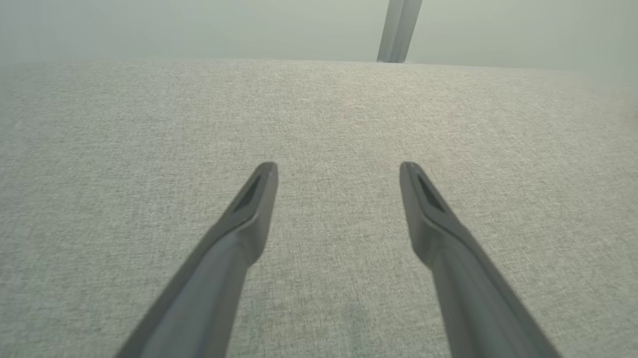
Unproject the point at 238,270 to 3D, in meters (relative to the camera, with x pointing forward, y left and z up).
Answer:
(0.076, 0.019, -0.022)

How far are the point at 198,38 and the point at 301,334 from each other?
0.61 m

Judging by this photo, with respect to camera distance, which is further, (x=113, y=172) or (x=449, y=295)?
(x=113, y=172)

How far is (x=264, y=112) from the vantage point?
25.4 cm

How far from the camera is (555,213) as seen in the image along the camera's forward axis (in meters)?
0.20

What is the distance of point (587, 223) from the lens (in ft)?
0.65

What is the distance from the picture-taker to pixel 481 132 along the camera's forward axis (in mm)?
261

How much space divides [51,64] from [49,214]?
0.779 feet

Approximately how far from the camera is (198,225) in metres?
0.17

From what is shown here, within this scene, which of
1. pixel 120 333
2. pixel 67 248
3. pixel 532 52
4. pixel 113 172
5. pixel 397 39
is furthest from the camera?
pixel 532 52

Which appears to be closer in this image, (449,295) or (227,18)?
(449,295)

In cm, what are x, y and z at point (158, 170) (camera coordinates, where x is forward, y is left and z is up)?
(19.8, 10.3, 0.6)

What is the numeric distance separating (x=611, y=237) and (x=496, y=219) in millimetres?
80

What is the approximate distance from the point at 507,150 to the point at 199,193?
23.8cm

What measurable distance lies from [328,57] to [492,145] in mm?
489

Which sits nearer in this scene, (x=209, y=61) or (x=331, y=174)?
(x=331, y=174)

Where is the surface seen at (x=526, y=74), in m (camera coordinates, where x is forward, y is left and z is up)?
(0.408, -0.295, 0.149)

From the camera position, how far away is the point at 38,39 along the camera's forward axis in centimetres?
53.7

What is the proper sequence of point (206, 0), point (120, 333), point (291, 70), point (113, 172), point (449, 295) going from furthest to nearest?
point (206, 0)
point (291, 70)
point (113, 172)
point (120, 333)
point (449, 295)

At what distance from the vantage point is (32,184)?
0.18m

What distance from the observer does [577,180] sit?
22.6 cm

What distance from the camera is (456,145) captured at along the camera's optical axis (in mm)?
244

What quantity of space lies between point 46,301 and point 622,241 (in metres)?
0.33
